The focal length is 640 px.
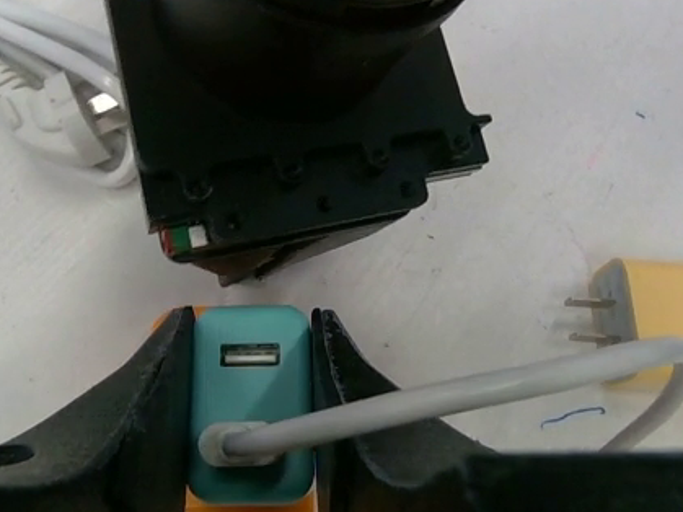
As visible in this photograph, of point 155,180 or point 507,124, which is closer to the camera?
point 155,180

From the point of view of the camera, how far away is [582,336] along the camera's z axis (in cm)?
23.5

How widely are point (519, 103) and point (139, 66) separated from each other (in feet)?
0.632

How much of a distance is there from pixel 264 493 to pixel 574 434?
141 mm

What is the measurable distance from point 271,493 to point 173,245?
0.168ft

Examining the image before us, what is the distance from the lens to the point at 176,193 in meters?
0.124

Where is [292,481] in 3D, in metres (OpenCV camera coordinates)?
(-0.009, 0.041, 0.119)

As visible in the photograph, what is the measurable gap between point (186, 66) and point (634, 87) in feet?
0.757

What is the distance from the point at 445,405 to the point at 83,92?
0.198 meters

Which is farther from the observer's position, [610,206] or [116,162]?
[610,206]

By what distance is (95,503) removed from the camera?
2.36 inches

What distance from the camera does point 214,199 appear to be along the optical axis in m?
0.127

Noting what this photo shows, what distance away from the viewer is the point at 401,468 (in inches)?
2.64

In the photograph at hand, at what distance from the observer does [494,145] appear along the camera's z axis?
0.865 ft

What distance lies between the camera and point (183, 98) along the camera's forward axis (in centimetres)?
12.4

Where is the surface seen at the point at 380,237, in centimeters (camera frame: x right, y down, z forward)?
(1.4, -0.7, 24.2)

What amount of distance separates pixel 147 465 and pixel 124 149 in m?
0.183

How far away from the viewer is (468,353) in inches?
9.03

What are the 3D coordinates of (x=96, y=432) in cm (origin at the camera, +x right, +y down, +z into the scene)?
(-3.1, 2.2, 8.0)

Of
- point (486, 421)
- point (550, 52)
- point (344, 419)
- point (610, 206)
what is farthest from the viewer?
point (550, 52)

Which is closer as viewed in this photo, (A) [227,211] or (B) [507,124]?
(A) [227,211]

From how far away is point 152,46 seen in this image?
12.3 centimetres

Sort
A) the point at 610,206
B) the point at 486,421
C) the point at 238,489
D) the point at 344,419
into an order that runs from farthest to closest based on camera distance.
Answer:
1. the point at 610,206
2. the point at 486,421
3. the point at 238,489
4. the point at 344,419
